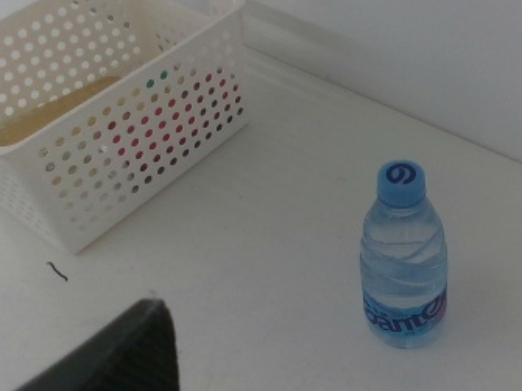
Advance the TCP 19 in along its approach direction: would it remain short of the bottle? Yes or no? no
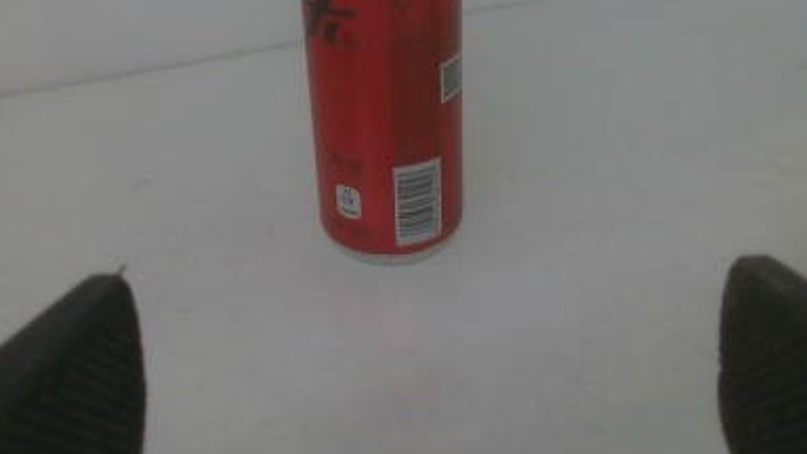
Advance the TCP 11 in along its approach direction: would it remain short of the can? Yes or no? no
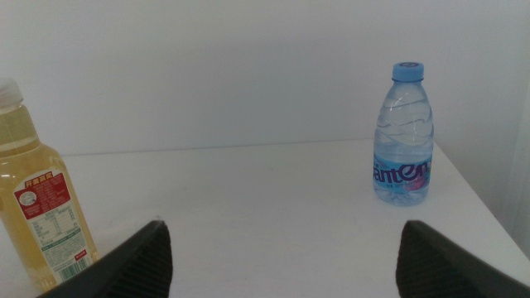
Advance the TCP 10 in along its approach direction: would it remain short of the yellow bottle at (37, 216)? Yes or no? no
